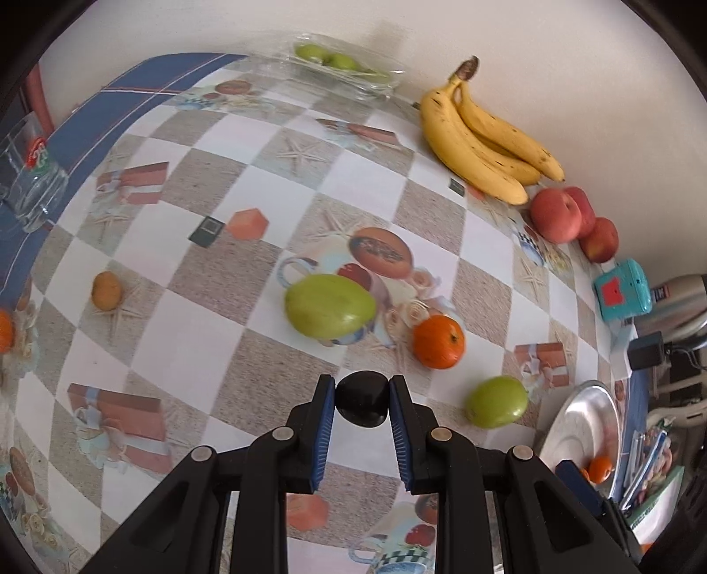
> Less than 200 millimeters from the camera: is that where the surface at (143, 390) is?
Yep.
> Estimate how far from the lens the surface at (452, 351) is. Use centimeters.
I'd estimate 16.7 centimeters.
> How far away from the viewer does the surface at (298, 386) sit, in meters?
Roughly 0.162 meters.
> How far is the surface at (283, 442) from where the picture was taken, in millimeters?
Around 71 millimeters.
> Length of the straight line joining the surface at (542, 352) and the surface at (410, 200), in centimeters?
Estimated: 20.0 centimeters.
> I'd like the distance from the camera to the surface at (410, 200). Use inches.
About 9.0 inches.
